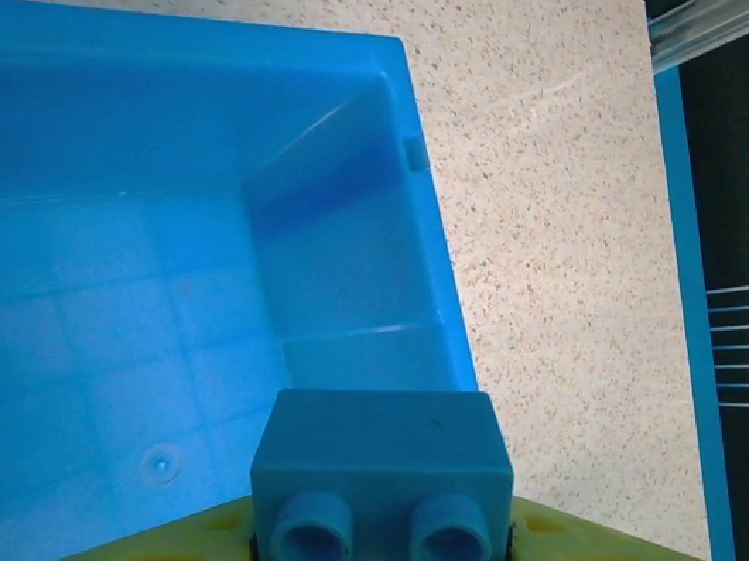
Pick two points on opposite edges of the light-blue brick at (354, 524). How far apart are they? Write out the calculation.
Actual span ≈ 3.3 cm
Edge pixels: (256, 524), (509, 524)
Apparent span = 509 − 256 = 253 px
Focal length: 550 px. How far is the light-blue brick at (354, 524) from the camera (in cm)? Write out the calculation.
Depth = focal length × actual span / apparent span = 550 × 3.3 / 253 = 7.2 cm
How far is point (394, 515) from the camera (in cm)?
6.9
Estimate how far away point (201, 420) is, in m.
0.233
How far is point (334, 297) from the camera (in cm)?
21.2
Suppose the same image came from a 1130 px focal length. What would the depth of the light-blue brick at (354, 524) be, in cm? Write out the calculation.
Depth = focal length × actual span / apparent span = 1130 × 3.3 / 253 = 14.7 cm
